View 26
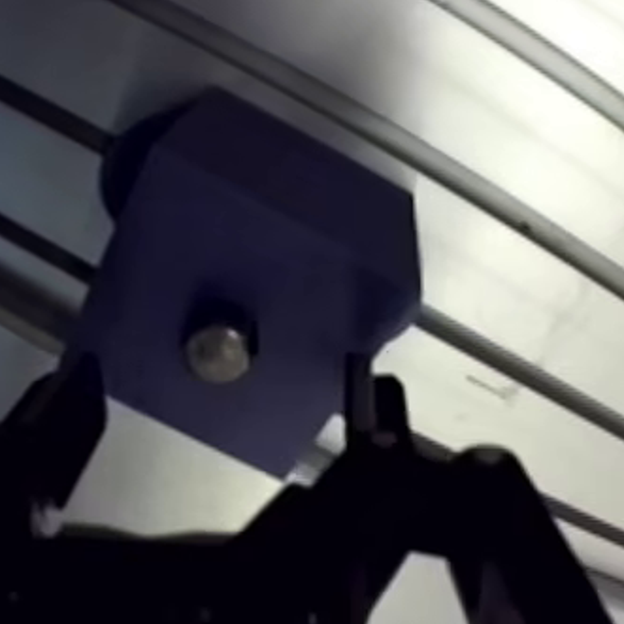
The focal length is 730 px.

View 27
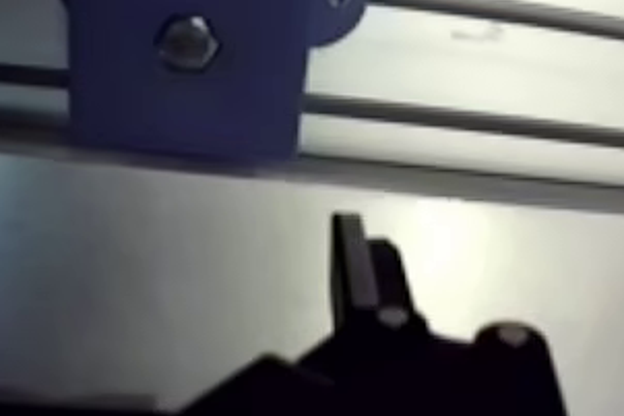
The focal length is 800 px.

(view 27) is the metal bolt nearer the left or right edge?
Left.
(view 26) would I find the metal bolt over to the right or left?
Left.
